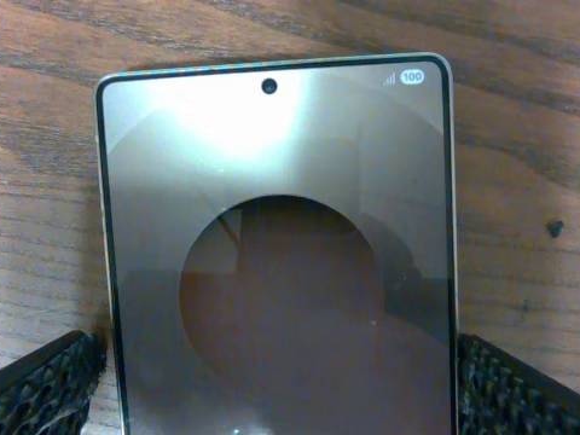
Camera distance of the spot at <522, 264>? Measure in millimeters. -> 95 millimeters
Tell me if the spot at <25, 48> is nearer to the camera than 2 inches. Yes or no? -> No
